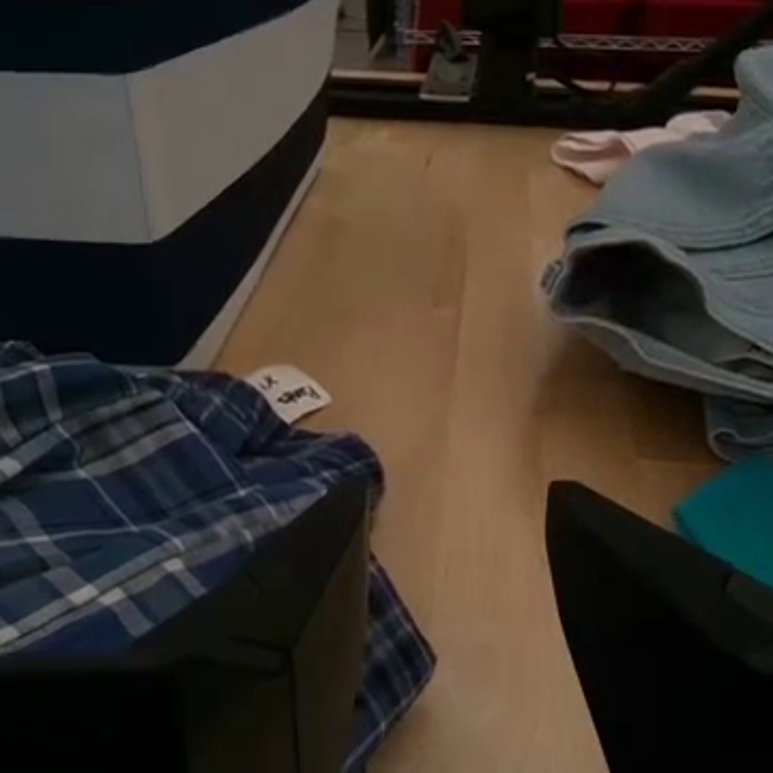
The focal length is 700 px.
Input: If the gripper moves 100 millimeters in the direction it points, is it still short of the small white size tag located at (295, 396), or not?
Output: yep
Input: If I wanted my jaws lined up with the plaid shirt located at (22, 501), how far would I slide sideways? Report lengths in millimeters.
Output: 107 millimeters to the left
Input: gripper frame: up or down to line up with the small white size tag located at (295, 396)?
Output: down
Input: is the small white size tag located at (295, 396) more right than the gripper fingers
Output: nope
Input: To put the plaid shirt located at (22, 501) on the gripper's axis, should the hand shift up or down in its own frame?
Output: down
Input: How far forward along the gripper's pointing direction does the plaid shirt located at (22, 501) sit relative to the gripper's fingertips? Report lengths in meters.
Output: 0.061 meters
